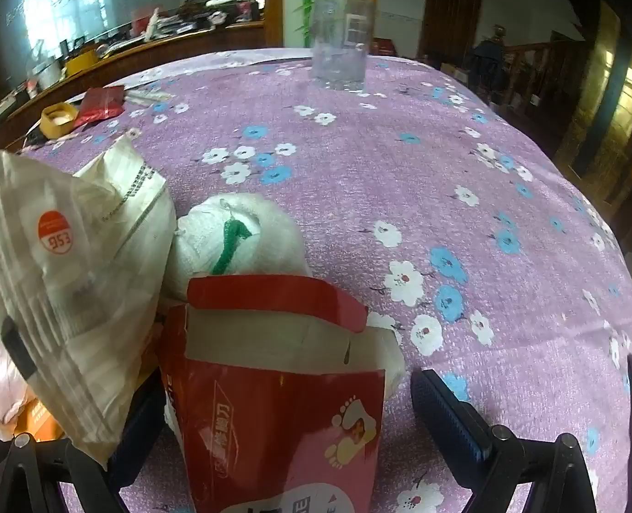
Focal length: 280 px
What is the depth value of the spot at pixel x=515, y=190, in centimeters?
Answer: It's roughly 22.1 cm from the lens.
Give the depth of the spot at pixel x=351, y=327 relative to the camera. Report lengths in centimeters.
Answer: Approximately 8.5 cm.
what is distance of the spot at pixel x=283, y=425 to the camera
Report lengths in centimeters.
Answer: The depth is 5.9 cm.
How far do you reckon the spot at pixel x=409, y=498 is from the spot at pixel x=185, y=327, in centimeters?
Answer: roughly 10.8 cm
